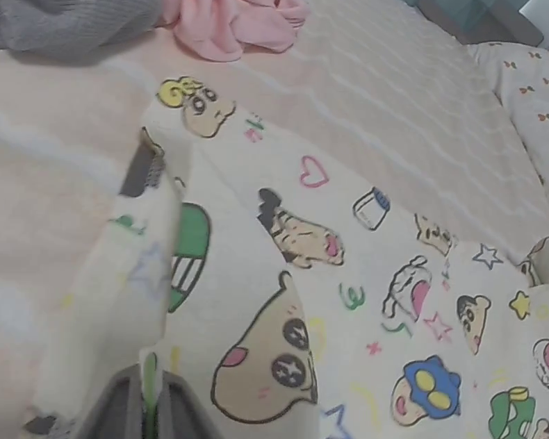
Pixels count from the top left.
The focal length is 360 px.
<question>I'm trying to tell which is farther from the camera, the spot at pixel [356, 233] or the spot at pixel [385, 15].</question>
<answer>The spot at pixel [385, 15].</answer>
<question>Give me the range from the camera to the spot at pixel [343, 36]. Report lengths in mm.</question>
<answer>451 millimeters.</answer>
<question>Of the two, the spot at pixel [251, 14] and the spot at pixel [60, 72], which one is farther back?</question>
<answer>The spot at pixel [251, 14].</answer>
